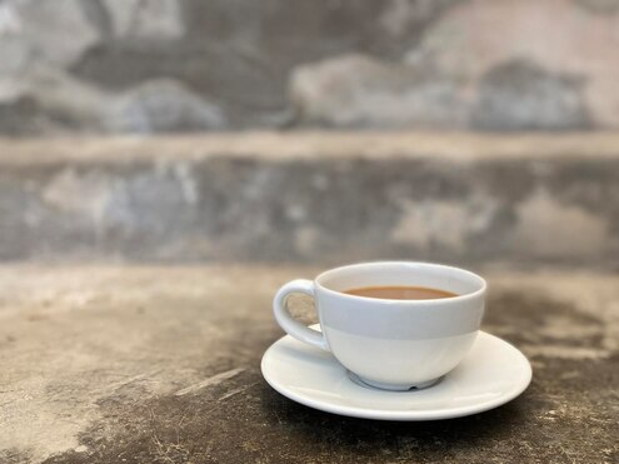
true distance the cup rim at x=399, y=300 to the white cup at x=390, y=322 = 0.5 inches
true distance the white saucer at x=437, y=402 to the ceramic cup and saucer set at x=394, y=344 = 1.6 inches
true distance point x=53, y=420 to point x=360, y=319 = 7.2 inches
